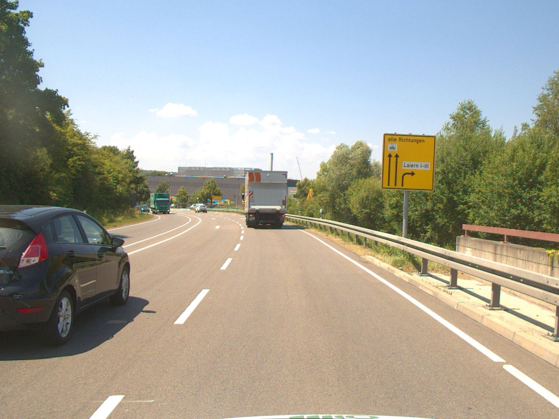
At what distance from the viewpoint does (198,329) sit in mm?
7004

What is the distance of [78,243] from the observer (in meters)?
7.19

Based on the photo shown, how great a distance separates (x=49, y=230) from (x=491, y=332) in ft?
17.2

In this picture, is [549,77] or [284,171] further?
[284,171]

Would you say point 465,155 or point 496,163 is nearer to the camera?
point 496,163

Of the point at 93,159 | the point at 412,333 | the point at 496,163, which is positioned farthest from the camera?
the point at 93,159

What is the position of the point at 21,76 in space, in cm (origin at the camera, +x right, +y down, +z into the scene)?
(-1135, -557, 2530)

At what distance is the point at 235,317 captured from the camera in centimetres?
776

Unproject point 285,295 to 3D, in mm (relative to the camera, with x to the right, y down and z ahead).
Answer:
(106, 1417, 9795)

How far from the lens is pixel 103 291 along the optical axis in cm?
763

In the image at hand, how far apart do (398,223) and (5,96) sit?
103ft

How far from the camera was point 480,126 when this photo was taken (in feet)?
121

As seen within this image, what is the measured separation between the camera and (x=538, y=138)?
28.2 meters

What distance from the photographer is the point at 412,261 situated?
1377cm

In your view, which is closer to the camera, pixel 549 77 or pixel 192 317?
pixel 192 317

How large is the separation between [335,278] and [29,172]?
1098 inches

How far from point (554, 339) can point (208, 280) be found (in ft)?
22.5

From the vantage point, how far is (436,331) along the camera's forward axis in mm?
6967

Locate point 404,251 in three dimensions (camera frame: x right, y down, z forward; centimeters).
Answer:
(319, 103, 1436)

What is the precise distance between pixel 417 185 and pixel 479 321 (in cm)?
1393

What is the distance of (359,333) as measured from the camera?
22.4 ft

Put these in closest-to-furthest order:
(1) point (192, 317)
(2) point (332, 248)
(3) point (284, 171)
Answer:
(1) point (192, 317) → (2) point (332, 248) → (3) point (284, 171)

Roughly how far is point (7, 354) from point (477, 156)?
31293 millimetres
